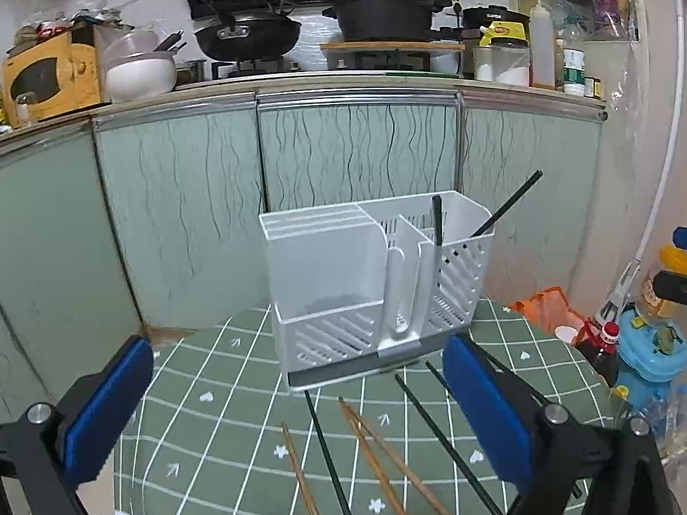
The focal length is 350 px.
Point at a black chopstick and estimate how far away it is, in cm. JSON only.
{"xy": [331, 470], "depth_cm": 27.8}
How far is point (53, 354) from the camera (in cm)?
64.0
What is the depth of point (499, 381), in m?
0.077
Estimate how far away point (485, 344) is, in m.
0.407
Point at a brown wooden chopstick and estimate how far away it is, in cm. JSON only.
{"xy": [290, 446], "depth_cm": 30.5}
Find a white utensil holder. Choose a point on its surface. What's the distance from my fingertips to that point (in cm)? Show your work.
Where the fingertips would meet: pixel (295, 334), depth ≈ 13.1 cm
White utensil holder: pixel (360, 276), depth ≈ 33.9 cm
Ahead = object depth - fingertip depth = 33.9 - 13.1 = 20.8 cm
Right of the fingertips ≈ 6.3 cm
Down from the fingertips ≈ -0.3 cm
Distance = sqrt(ahead^2 + right^2 + down^2) = sqrt(20.8^2 + 6.3^2 + (-0.3)^2) = 21.7 cm
